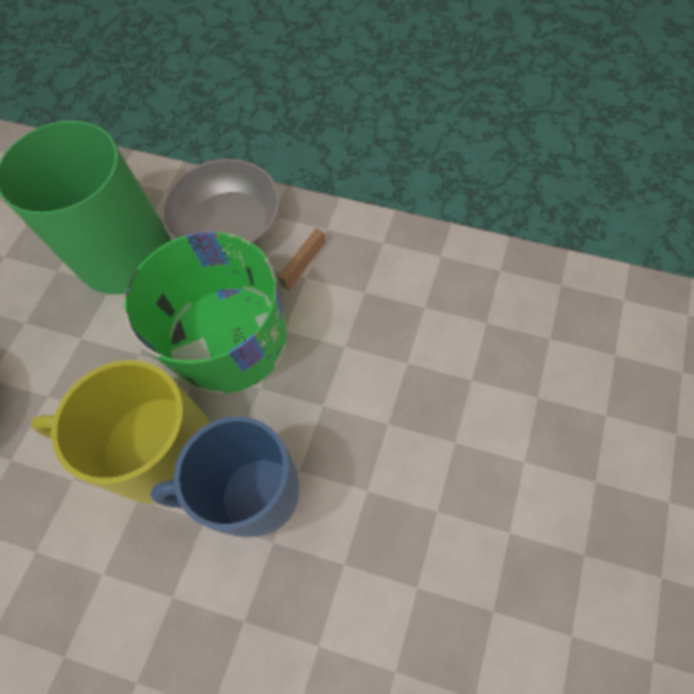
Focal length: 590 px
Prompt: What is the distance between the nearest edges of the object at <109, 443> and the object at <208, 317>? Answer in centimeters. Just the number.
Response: 0.7

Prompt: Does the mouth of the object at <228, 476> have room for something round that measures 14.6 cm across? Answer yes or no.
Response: no

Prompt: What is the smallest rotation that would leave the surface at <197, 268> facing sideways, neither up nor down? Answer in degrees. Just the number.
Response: 5

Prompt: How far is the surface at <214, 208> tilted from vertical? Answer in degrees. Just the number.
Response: 90

